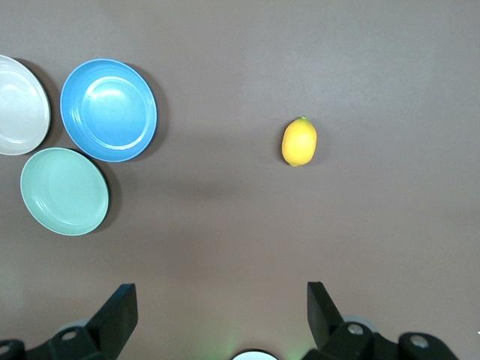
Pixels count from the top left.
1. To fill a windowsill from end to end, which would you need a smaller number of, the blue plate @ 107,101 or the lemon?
the blue plate
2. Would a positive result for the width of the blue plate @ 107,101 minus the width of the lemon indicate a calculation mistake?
no
